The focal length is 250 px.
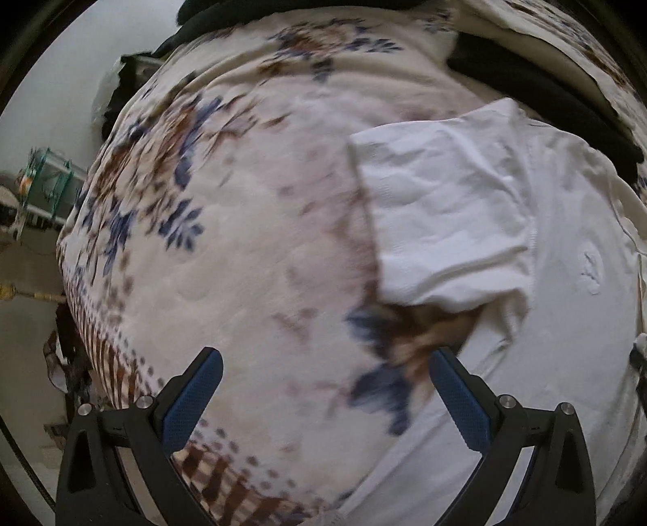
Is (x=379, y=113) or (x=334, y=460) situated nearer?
(x=334, y=460)

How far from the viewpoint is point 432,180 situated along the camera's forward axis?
0.185 metres

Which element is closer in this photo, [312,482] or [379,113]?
[312,482]

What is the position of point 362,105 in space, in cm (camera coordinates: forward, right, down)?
(23.5, 4.3, -17.5)

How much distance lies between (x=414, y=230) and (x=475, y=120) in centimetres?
15.3

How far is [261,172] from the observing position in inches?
9.71

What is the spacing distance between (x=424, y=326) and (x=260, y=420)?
168mm

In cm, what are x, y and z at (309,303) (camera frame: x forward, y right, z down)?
(20.3, -1.1, 3.3)

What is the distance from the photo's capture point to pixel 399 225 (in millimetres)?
182

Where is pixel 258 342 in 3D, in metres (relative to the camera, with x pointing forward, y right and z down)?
(0.207, -0.058, 0.070)

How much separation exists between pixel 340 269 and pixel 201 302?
146 mm

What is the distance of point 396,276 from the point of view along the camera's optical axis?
174 millimetres

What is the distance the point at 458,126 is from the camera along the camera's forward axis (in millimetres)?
194

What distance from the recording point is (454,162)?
7.31 inches

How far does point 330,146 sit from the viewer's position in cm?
23.3

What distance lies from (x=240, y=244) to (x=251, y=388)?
0.448 ft

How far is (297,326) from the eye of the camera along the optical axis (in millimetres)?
202

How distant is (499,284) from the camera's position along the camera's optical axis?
0.509 ft

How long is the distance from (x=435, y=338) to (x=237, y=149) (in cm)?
28.6
